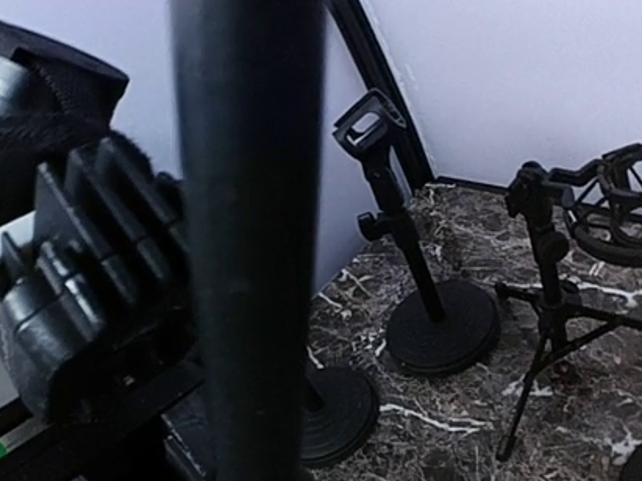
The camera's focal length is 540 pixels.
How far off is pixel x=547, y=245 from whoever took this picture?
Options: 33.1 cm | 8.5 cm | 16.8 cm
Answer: 33.1 cm
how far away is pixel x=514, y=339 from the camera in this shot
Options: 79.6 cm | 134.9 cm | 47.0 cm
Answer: 47.0 cm
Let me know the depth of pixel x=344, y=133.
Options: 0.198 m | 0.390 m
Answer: 0.390 m
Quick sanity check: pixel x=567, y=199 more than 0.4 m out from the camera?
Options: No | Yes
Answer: No
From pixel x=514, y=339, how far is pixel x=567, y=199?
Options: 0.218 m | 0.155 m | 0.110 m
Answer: 0.218 m
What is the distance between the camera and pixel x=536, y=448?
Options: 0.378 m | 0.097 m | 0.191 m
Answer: 0.378 m
